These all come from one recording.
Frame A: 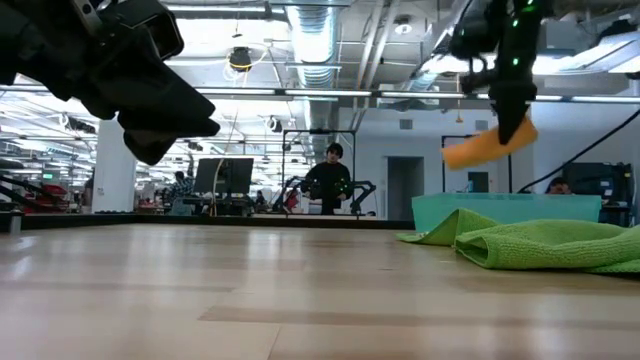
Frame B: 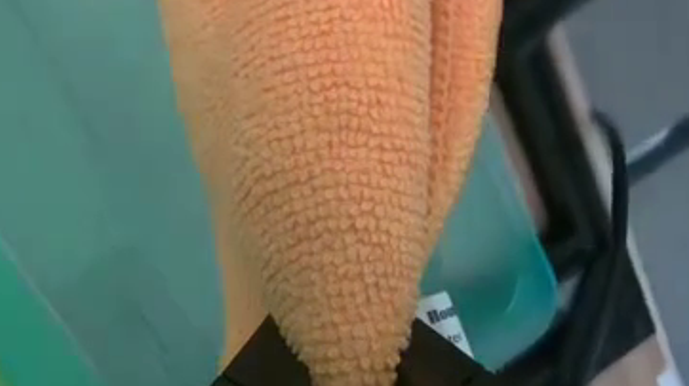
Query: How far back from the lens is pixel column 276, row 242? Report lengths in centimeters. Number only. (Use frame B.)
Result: 8.6
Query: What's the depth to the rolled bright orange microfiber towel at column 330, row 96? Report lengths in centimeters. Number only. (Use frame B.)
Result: 8.6
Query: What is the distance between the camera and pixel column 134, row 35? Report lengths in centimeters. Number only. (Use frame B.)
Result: 23.6
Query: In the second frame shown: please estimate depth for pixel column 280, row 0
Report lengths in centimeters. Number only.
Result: 9.1
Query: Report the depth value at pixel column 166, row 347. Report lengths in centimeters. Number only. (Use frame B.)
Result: 25.8
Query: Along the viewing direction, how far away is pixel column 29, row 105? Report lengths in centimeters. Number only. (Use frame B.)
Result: 22.3
